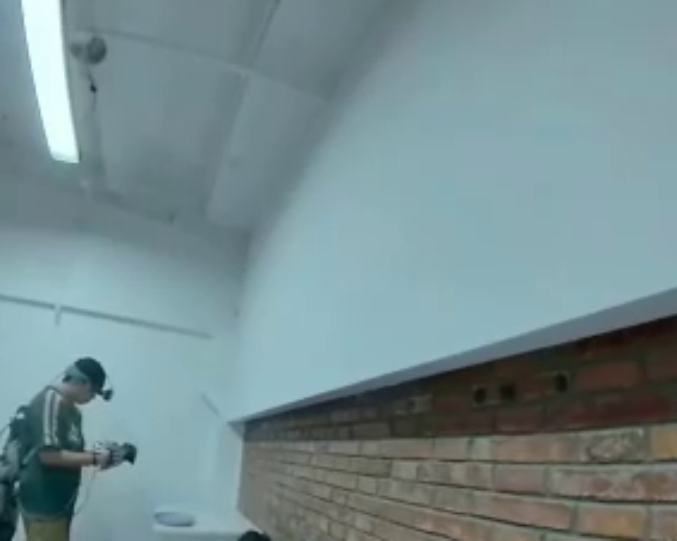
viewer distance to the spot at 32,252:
2465 millimeters
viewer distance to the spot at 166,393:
2495 millimeters
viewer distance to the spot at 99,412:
2225 millimeters
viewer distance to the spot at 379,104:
1354 millimeters
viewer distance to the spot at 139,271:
2792 millimeters
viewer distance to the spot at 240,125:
2306 millimeters
